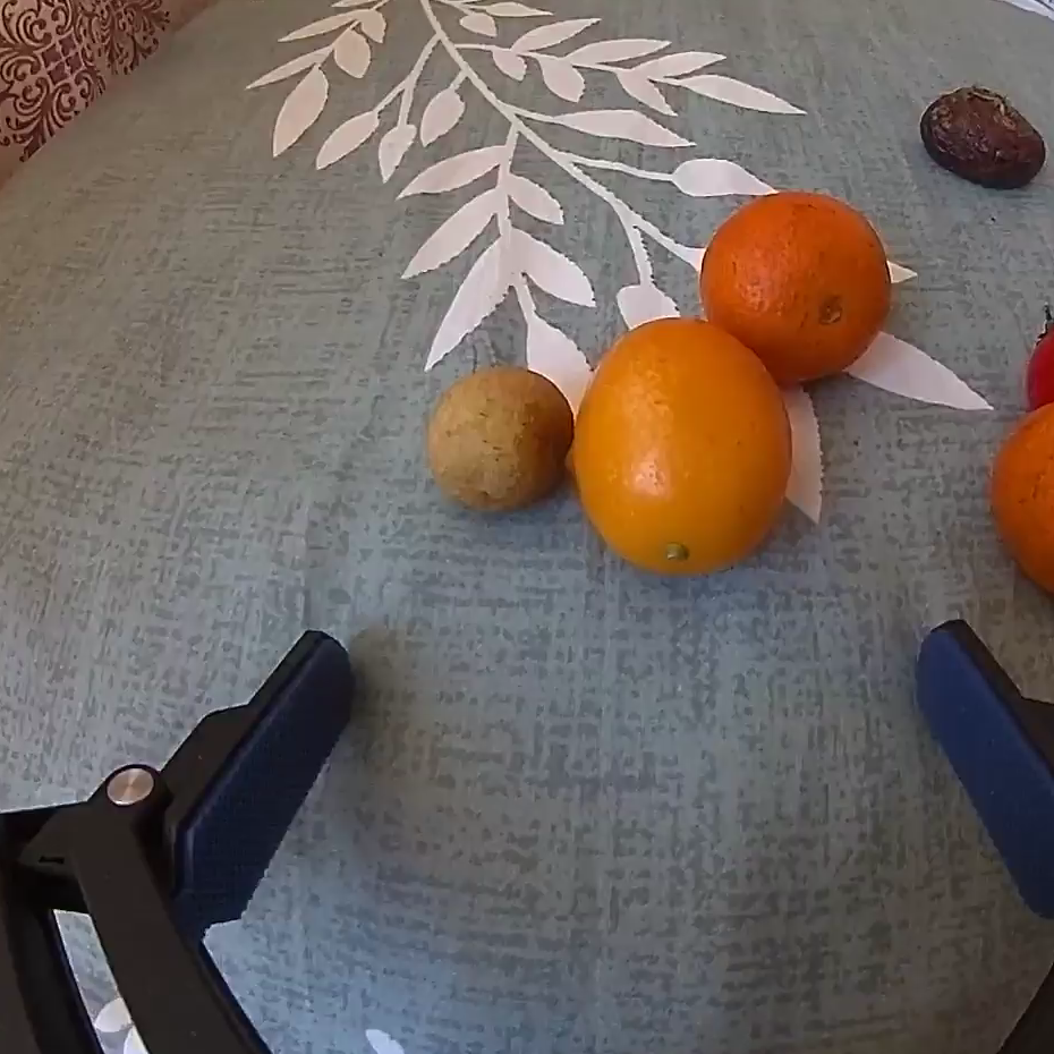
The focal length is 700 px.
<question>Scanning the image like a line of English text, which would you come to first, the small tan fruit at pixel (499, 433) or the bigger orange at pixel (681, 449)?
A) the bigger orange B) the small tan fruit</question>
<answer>B)</answer>
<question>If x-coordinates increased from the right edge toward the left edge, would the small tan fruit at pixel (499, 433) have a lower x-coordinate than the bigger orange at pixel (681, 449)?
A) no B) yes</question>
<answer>A)</answer>
